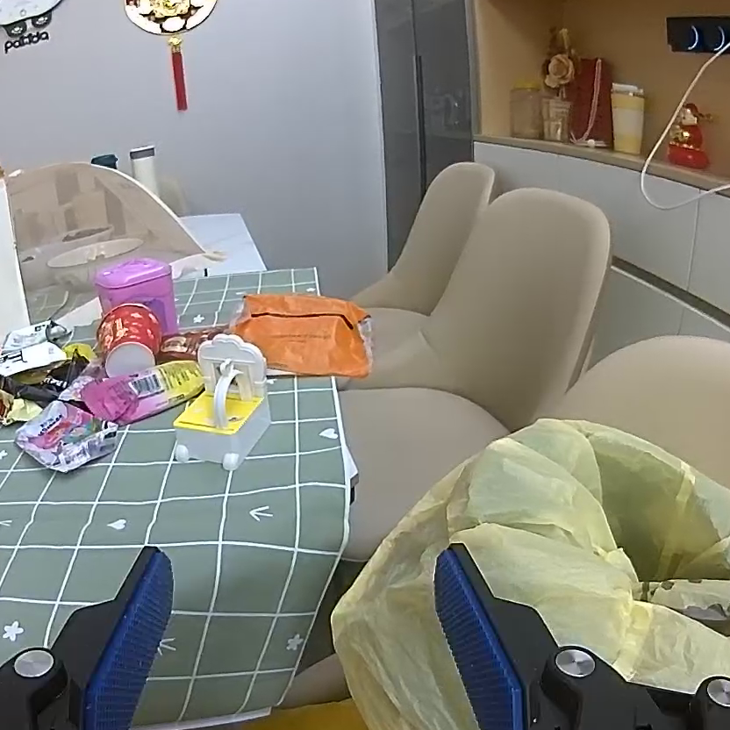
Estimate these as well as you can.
Pushing the orange pouch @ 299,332 to the yellow trash bag @ 689,566 moves it, in depth from the camera, closer
From the camera's view, relative to the orange pouch, the yellow trash bag @ 689,566 is on the right.
Along the image's vertical axis, the yellow trash bag @ 689,566 is displaced from the orange pouch in this direction: down.
